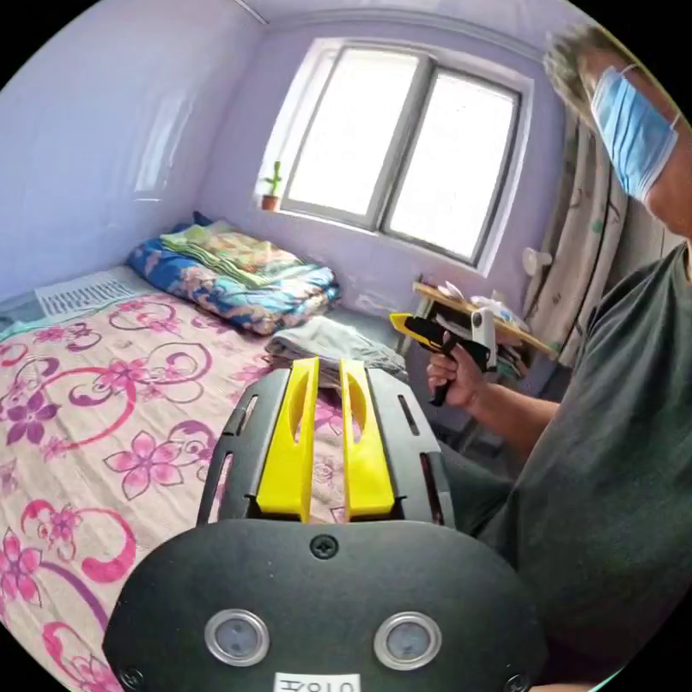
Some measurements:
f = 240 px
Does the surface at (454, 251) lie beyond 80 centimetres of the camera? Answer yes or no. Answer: yes
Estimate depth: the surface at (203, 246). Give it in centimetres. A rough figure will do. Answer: Close to 121 centimetres.
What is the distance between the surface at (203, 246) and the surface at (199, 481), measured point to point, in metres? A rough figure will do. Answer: My estimate is 1.33 metres.
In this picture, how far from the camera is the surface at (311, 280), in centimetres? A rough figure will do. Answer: Somewhere near 131 centimetres.
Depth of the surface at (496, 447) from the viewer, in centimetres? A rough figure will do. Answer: Depth: 158 centimetres.
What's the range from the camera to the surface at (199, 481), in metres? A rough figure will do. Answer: It's about 0.36 metres away.
